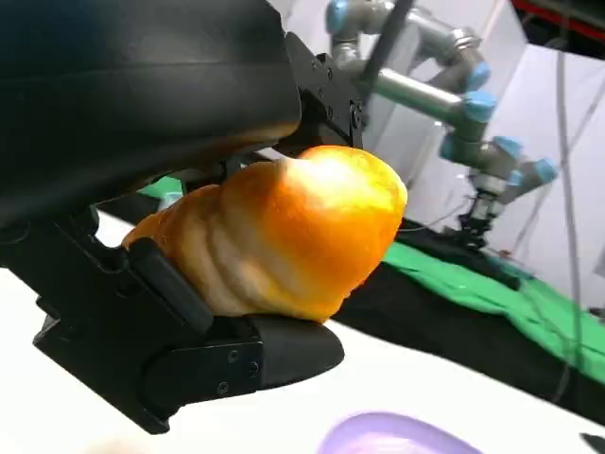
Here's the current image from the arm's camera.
Guess how far point [527, 228] is from the lens. 63.0 inches
How much more distant from the viewpoint is point [513, 239] than point [468, 395]? 46.1 inches
Estimate the true distance between point [416, 136] and point [479, 66]. 17.8 inches
For this image, determine the depth of point [14, 309]. 10.7 inches
Point [475, 84] and point [416, 136]: which one is nearer to the camera? Point [475, 84]
the depth at point [479, 66]? 45.8 inches
